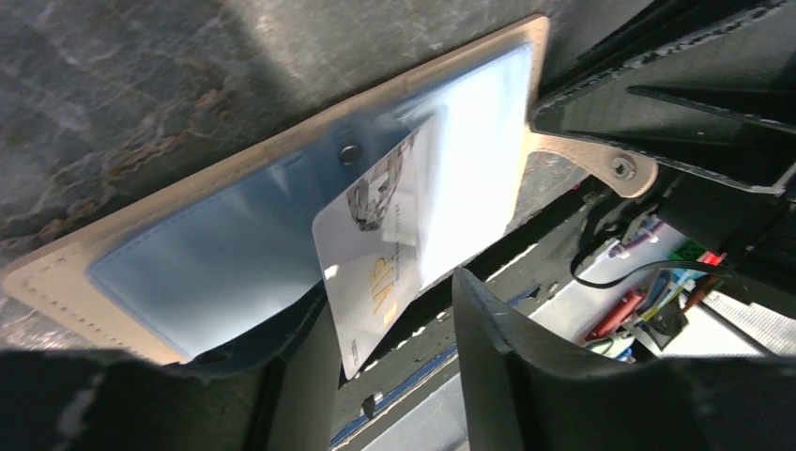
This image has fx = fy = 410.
Query: Would you say the pale credit card at [366, 234] is less than 2 in from the gripper's fingertips?
Result: Yes
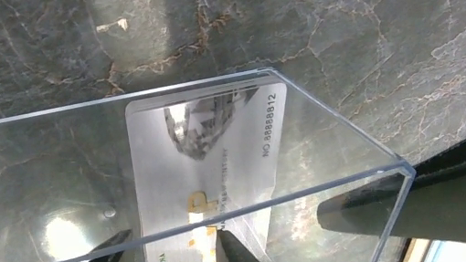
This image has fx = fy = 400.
Query: Would you say the silvery VIP credit card at [204, 132] is less than 1 in from the gripper's fingertips?
Result: No
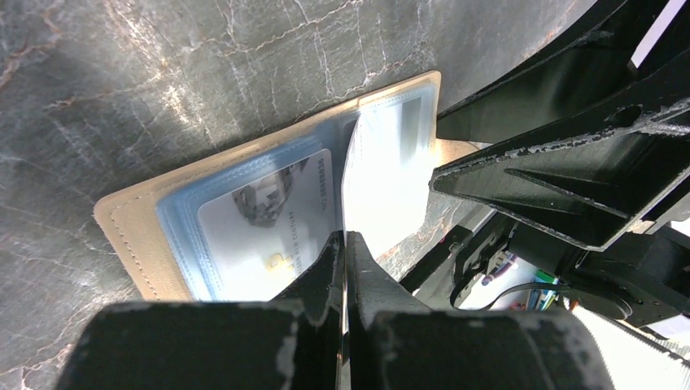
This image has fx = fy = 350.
Query: Would you say the pale credit card at [267, 223] is less than 2 in from the gripper's fingertips?
Result: Yes
